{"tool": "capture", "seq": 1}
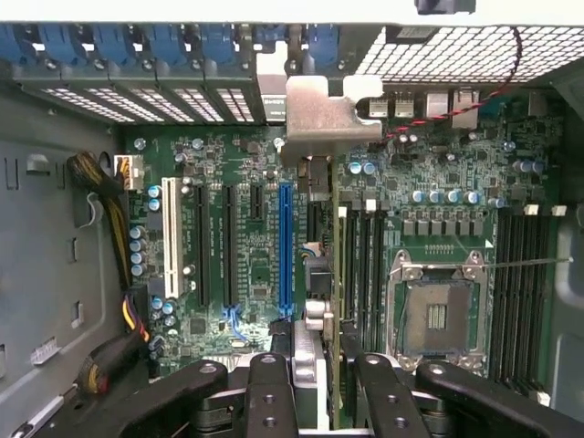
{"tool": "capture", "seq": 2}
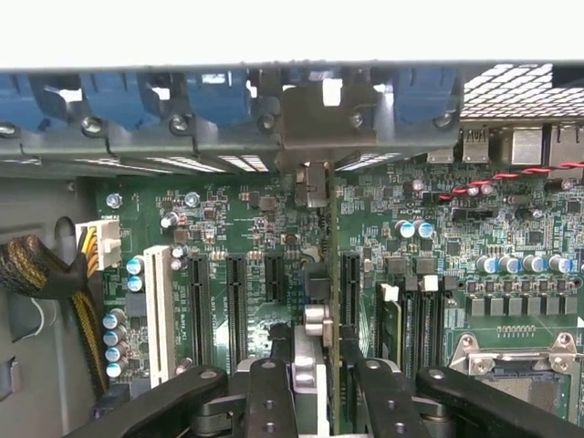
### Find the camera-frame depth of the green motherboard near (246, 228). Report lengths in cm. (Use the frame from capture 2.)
19 cm

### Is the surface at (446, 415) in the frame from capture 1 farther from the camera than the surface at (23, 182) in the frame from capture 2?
No

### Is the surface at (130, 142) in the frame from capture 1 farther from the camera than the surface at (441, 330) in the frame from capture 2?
Yes

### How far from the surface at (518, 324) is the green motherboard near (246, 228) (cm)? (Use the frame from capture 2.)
16 cm

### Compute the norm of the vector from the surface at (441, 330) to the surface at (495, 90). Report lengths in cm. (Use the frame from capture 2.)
13 cm

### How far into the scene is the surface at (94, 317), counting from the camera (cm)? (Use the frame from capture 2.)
18 cm

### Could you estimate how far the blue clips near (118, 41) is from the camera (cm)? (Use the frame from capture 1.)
14 cm

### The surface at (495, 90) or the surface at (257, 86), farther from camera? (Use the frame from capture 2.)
The surface at (495, 90)

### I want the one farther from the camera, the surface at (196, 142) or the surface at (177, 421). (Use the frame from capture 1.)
The surface at (196, 142)

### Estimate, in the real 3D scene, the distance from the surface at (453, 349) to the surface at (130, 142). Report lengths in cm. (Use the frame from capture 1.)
29 cm

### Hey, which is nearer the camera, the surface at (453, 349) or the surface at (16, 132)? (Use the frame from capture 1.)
The surface at (16, 132)

